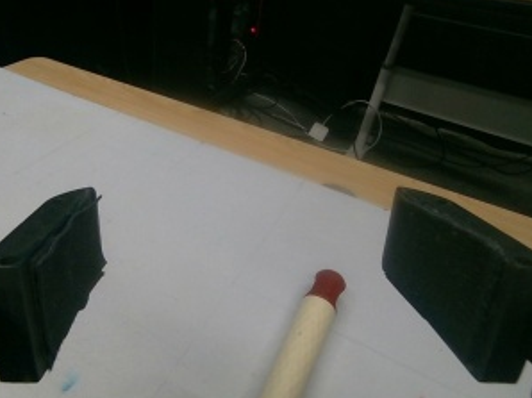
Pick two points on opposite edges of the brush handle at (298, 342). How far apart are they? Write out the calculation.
Actual size ≈ 2.0 cm
Endpoints: (286, 337), (318, 351)
Apparent size = √((318 - 286)² + (351 - 337)²) = 35 px
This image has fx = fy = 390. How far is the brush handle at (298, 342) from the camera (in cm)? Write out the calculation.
Depth = focal length · actual size / apparent size = 390 · 2.0 / 35 = 22.3 cm
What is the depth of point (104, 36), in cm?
151.6
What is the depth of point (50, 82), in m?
0.566
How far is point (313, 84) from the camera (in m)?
1.735
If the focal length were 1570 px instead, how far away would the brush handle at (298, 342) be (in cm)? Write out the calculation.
Depth = focal length · actual size / apparent size = 1570 · 2.0 / 35 = 89.7 cm
